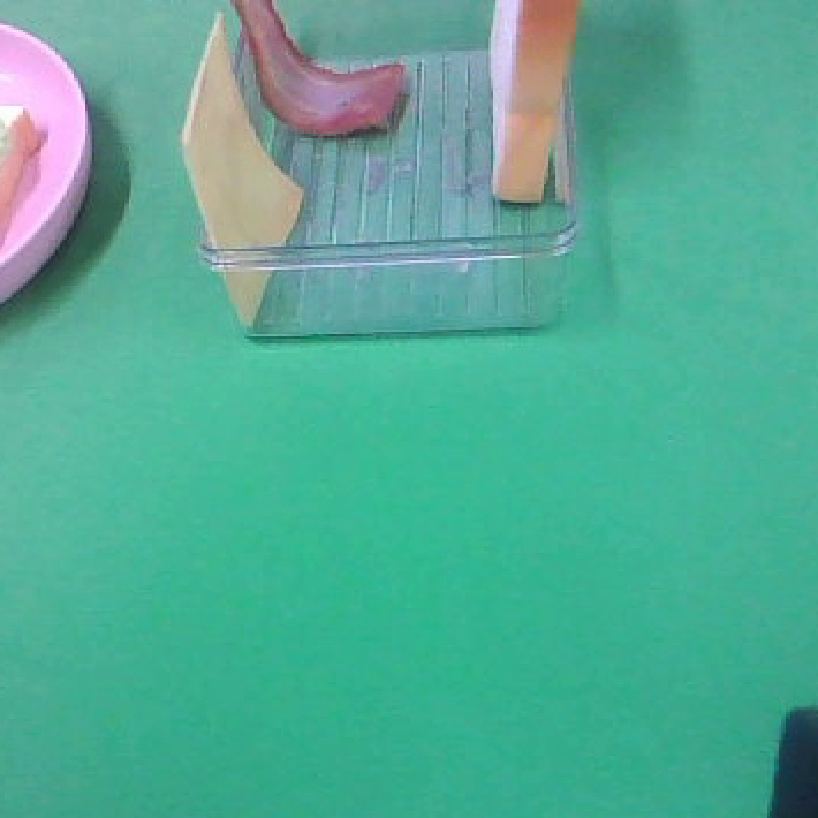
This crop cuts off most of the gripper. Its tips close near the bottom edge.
Distance from the fingertips to the spare bacon strip: 445mm.
